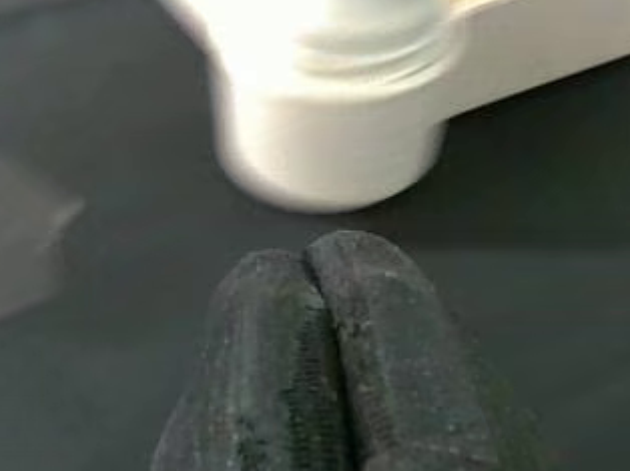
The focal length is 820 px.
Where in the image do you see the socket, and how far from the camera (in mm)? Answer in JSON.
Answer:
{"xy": [328, 135], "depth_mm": 171}

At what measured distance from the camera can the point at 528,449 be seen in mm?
66

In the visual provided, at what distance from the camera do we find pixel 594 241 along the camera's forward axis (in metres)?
0.19

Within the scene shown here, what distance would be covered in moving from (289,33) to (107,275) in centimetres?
6.6

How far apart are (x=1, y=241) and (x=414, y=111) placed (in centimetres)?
9.7

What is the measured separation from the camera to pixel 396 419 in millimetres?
67

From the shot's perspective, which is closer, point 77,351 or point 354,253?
point 354,253

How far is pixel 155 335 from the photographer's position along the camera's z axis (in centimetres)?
16.8

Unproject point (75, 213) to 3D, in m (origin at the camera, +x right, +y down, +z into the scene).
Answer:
(-0.056, -0.005, 0.191)

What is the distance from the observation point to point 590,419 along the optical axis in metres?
0.16

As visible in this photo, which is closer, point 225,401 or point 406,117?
point 225,401

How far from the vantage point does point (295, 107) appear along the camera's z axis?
0.545ft

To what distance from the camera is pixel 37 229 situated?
0.612ft

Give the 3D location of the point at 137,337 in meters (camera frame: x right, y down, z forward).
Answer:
(-0.036, 0.021, 0.168)

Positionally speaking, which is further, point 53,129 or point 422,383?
point 53,129

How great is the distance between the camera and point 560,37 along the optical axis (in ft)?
0.70

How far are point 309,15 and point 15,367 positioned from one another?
3.55 inches

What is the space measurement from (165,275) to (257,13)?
60 millimetres
